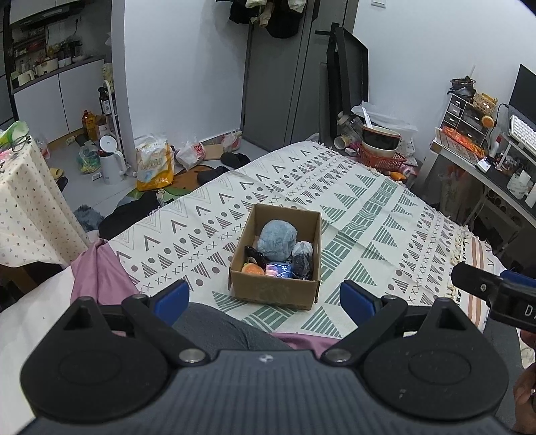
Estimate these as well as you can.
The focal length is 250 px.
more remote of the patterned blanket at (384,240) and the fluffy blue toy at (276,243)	patterned blanket
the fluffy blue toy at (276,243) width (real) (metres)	0.075
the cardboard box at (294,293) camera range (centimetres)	41.4
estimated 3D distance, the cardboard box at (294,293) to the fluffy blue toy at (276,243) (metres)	0.116
